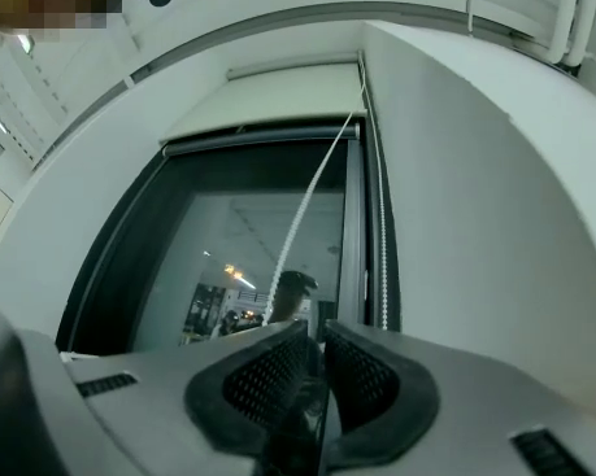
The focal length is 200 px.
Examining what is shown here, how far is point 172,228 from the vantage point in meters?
0.442

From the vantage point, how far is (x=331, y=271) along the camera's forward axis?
33.2 cm

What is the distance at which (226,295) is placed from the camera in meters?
0.349

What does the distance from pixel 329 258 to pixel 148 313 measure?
391 millimetres

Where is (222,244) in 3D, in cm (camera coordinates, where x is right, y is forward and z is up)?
(-15.6, 39.9, -1.5)

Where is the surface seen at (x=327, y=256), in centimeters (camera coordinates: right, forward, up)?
(5.3, 34.8, -3.3)

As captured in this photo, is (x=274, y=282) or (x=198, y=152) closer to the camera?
(x=274, y=282)

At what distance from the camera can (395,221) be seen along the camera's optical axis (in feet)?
0.925

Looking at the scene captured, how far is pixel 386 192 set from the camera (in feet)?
1.060

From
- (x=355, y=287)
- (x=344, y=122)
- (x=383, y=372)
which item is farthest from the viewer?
(x=344, y=122)

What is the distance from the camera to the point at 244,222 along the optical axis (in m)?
0.414

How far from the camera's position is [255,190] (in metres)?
0.450

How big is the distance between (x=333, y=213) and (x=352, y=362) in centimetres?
32.8

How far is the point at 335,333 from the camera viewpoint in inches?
3.65

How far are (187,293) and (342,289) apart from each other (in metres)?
0.295

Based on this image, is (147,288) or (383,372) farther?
(147,288)

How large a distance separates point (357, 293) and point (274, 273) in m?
0.148
